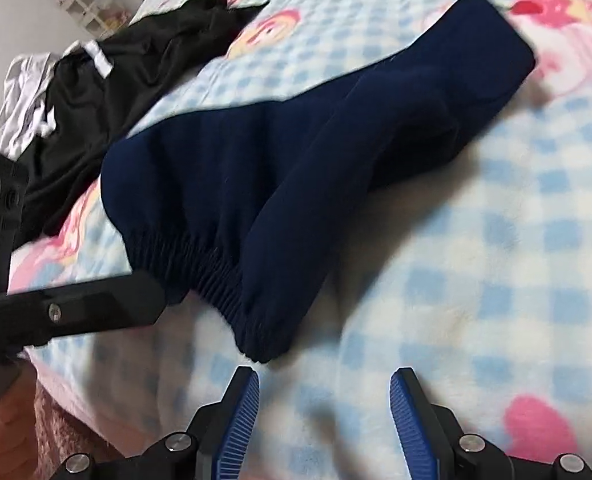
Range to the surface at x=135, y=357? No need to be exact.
It's roughly 0.20 m from the lens.

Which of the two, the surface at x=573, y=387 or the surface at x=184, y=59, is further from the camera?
The surface at x=184, y=59 is the farther one.

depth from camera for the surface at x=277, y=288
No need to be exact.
I'd say 0.15 m.

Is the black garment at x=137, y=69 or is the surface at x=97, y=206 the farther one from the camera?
The more distant is the black garment at x=137, y=69.

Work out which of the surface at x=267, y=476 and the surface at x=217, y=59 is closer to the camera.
The surface at x=267, y=476 is in front.

